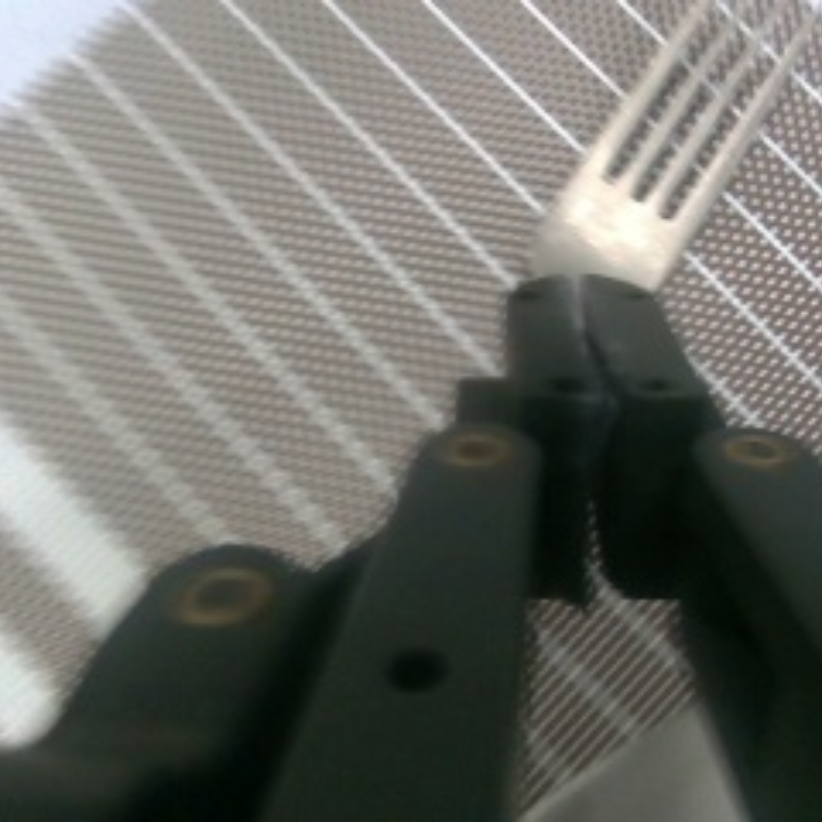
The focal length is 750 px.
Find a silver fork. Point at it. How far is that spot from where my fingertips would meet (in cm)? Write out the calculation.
Where the fingertips would meet: pixel (557, 379), depth ≈ 10.8 cm
Silver fork: pixel (652, 176), depth ≈ 13.0 cm
Forward = object depth - fingertip depth = 13.0 - 10.8 = 2.2 cm
Right of the fingertips ≈ 1.8 cm
Down from the fingertips ≈ -3.6 cm
Straight-line distance = √(forward² + right² + down²) = √(2.2² + 1.8² + (-3.6)²) = 4.6 cm
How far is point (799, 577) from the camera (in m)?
0.063
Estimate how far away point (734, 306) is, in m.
0.128
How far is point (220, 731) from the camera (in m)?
0.051
